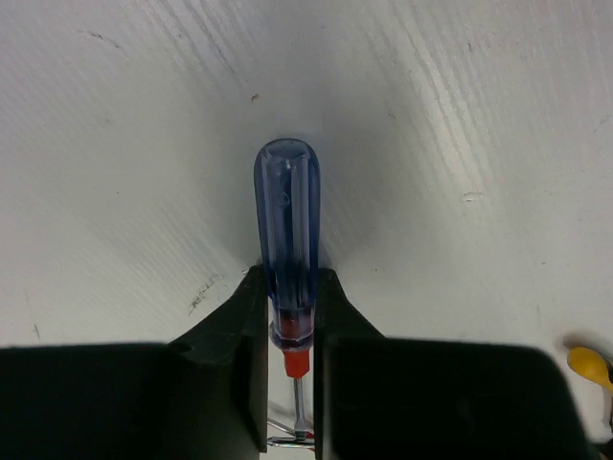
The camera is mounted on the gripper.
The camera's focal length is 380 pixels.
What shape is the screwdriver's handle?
It is long and narrow with a rounded end.
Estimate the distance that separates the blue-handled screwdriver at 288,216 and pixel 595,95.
10.0 cm
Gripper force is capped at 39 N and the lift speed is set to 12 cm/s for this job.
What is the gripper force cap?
39 N
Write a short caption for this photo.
A screwdriver lies between two dark gripper fingers above a scuffed pale surface.
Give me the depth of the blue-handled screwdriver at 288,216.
12.5 cm
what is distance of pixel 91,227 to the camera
14.0 cm
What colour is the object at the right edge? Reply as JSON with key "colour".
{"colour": "yellow"}
